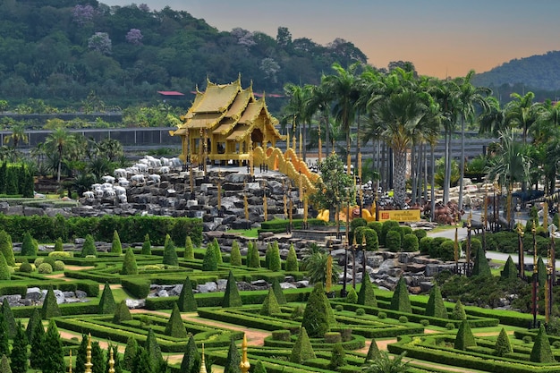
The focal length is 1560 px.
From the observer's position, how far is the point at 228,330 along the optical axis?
7325cm

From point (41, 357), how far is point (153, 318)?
523 inches

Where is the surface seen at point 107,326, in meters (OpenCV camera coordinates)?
(-8.18, 6.63, 74.31)

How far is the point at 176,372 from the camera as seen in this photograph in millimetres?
62094

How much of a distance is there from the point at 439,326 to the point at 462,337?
8.01 metres

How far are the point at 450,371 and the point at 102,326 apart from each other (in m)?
18.0

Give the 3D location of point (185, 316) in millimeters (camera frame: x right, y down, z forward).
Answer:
(-4796, 6592, 79500)

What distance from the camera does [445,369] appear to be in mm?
65062

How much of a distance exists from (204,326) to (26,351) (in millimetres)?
12886

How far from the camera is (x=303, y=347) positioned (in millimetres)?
65812

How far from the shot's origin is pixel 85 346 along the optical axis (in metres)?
59.9

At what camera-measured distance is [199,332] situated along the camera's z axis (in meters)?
72.6

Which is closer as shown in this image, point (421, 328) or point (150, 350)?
point (150, 350)

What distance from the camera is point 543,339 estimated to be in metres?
66.2

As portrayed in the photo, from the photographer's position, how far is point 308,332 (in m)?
72.7

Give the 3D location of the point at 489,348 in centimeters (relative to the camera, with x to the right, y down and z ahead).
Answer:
(932, 719, 6950)

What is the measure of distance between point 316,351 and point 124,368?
9.26m

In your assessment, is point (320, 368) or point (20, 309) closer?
point (320, 368)

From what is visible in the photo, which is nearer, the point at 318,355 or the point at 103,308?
the point at 318,355

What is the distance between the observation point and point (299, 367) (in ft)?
209

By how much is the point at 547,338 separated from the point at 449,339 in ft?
19.7
